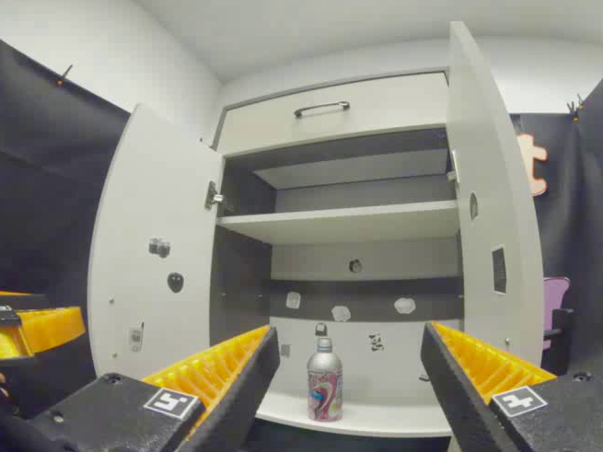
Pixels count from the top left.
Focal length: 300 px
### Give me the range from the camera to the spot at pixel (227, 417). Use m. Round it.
0.08 meters.

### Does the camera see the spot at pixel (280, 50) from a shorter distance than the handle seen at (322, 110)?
No

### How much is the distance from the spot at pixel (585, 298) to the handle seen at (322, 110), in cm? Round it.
About 110 centimeters, straight-line.

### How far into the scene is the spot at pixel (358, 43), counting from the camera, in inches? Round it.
Its depth is about 78 inches.

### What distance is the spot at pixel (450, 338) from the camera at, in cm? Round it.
Around 12 centimeters.

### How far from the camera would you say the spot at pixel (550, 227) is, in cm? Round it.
Maybe 76 centimeters.

